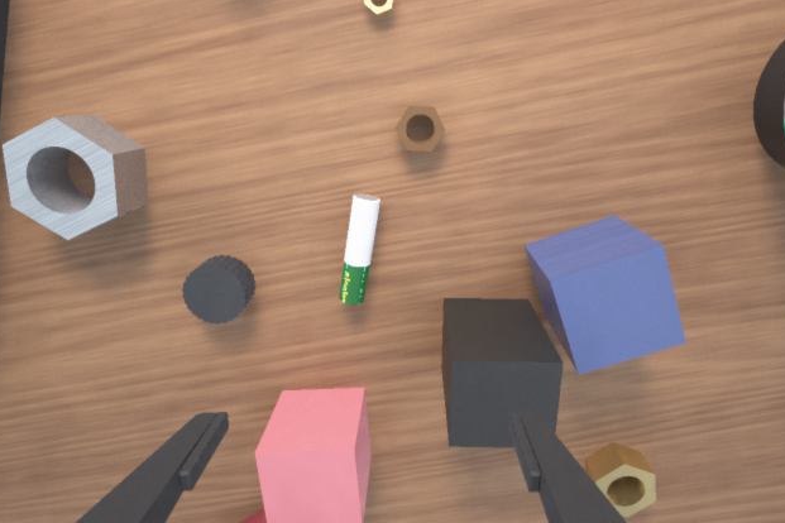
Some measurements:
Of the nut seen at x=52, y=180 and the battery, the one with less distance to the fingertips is the battery.
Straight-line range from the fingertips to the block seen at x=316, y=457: three inches.
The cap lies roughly four inches from the fingertips.
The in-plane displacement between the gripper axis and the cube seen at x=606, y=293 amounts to three inches right and one inch up.
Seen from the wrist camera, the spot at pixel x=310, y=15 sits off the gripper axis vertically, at four inches up.
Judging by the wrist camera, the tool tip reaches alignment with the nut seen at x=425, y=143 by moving up.
